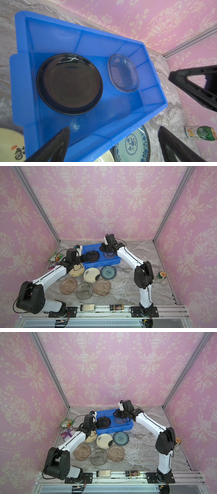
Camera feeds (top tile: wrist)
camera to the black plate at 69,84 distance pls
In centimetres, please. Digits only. 23
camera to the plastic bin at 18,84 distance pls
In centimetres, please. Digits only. 12
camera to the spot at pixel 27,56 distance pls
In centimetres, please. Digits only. 14
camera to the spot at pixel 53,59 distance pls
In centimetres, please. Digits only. 22
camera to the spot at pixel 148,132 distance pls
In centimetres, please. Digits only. 35
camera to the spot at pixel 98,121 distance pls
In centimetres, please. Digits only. 26
